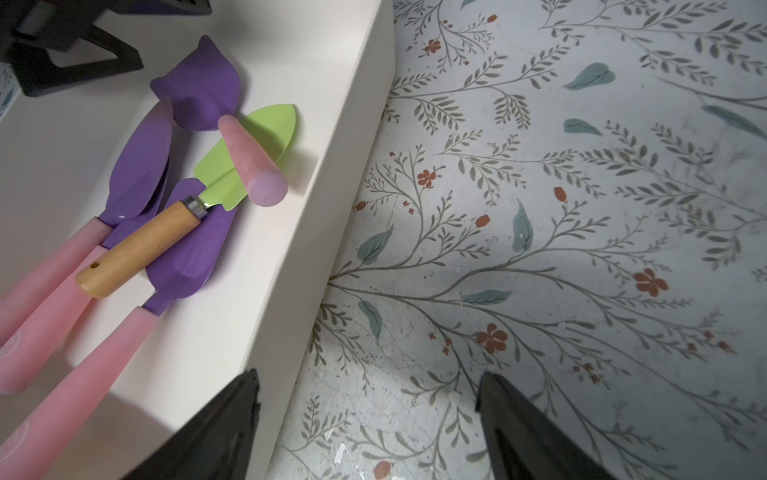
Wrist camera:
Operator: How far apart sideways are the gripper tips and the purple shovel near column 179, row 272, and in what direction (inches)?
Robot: left 5.7
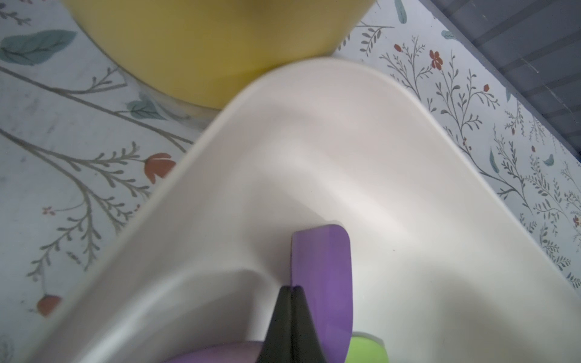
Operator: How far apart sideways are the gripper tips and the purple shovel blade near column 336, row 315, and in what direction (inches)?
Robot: right 0.9
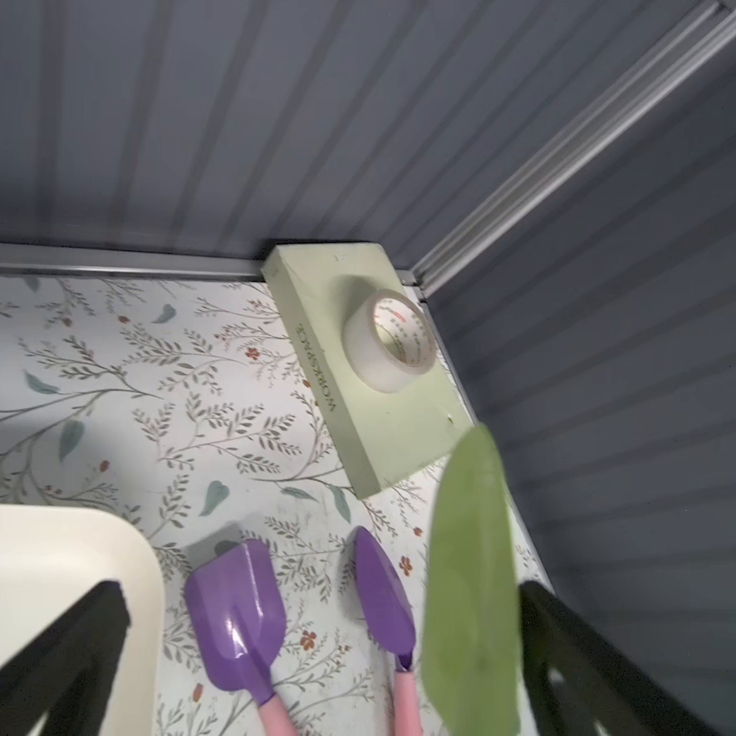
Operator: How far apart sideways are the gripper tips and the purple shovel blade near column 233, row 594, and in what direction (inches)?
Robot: left 2.4
